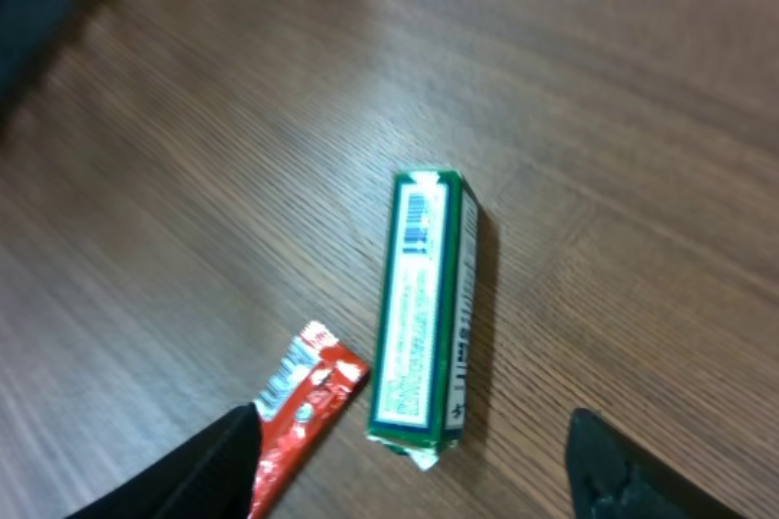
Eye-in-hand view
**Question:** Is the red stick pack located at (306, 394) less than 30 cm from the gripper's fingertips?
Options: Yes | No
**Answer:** Yes

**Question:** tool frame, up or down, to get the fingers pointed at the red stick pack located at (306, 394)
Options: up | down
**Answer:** down

